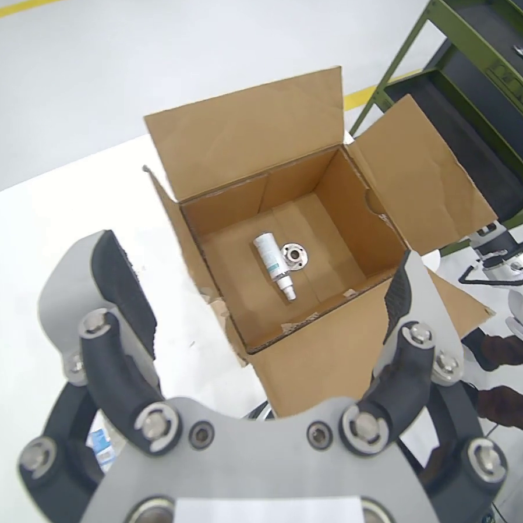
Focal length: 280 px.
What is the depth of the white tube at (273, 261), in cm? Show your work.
True size ≈ 13.5 cm
Opposite edges: (261, 234), (292, 300)
Size in pixels = √((292 − 261)² + (300 − 234)²) = 73 px
Distance = focal length × true size ÷ size in pixels = 280 × 13.5 ÷ 73 = 51.8 cm
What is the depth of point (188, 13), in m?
1.620
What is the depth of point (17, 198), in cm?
52.9
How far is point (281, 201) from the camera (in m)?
0.588
